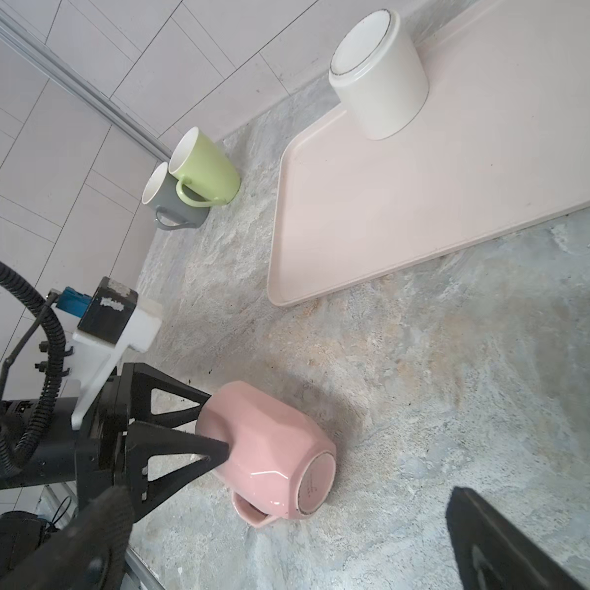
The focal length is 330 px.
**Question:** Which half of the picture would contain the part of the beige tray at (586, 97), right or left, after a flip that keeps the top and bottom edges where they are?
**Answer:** left

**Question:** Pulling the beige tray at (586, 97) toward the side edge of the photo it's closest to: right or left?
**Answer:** right

